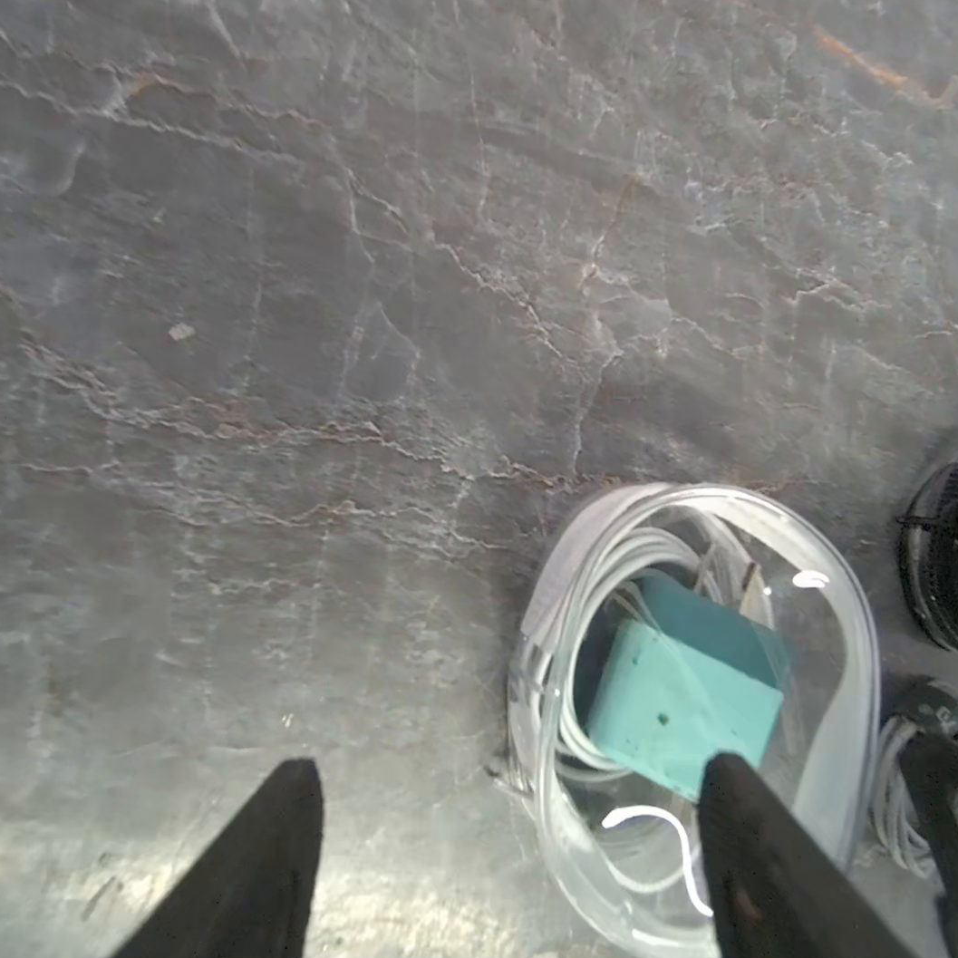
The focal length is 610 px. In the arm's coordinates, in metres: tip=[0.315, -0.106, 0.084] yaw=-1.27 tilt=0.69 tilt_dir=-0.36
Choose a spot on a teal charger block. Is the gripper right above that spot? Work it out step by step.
Teal charger block: at (680, 707)
Where the gripper would land: (375, 674)
Gap right in the picture ≈ 0.069 m
Gap up in the picture ≈ -0.007 m
Picture right, in the arm's axes = (cos(yaw), sin(yaw)) = (cos(-1.27), sin(-1.27)) = (0.296, -0.955)
Picture up, in the arm's axes = (-sin(yaw), cos(yaw)) = (0.955, 0.296)
Move = gap right * picture right + gap up * picture up = 0.069 * (0.296, -0.955) + (-0.007) * (0.955, 0.296) = (0.014, -0.068) m
Target = tip + move = (0.315, -0.106) + (0.014, -0.068) = (0.329, -0.174) m
Distance to move = sqrt(0.014^2 + (-0.068)^2) = 0.069 m
Lined up (within 0.02 m)? 0.069 >= 0.02, so no
